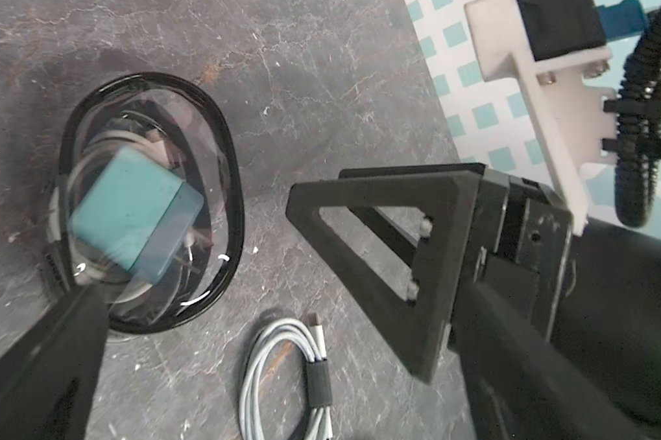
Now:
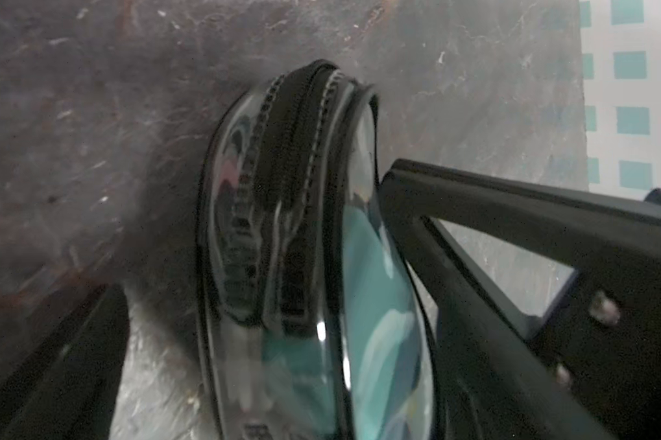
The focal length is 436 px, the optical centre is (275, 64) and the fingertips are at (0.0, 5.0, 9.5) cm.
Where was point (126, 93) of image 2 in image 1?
[12, 119]
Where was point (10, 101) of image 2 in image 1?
out of view
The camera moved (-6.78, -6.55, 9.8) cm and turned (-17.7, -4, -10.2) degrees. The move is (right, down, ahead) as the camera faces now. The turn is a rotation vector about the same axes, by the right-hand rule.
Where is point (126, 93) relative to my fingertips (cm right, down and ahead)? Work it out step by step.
In image 1: (12, 119)
Lens distortion: small
Without the rotation = (12, 119) rotated by (17.7, 4, 10.2) degrees = (53, -60)
Shift in y = -60 − 93 = -153 px
Pixels from centre = -60 − 64 = -124 px
Depth = (focal length × move down − pixels from centre × move ahead) / shift = (436 × (-6.55) − (-124) × 9.8) / (-153) = (-2855.8 − (-1215.2)) / (-153) = -1640.6 / (-153) = 10.7 cm
Right of the camera = (x − centre x) × depth / focal length = (126 − 275) × 10.7 / 436 = -3.7 cm
Down from the camera = (y − centre y) × depth / focal length = (93 − 64) × 10.7 / 436 = 0.7 cm
Offset = (right, down, depth) − fingertips = (-3.7, 0.7, 10.7) − (0.0, 5.0, 9.5) = (-3.7, -4.3, 1.2) cm
Between the fingers? no
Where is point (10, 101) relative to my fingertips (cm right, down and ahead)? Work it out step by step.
In image 1: out of view, so can't triangulate
Estimated depth ≈ 8.6 cm
Right of the camera = (x − centre x) × depth / focal length = (10 − 275) × 8.6 / 436 = -5.2 cm
Down from the camera = (y − centre y) × depth / focal length = (101 − 64) × 8.6 / 436 = 0.7 cm
Offset = (right, down, depth) − fingertips = (-5.2, 0.7, 8.6) − (0.0, 5.0, 9.5) = (-5.2, -4.3, -0.9) cm
Between the fingers? no
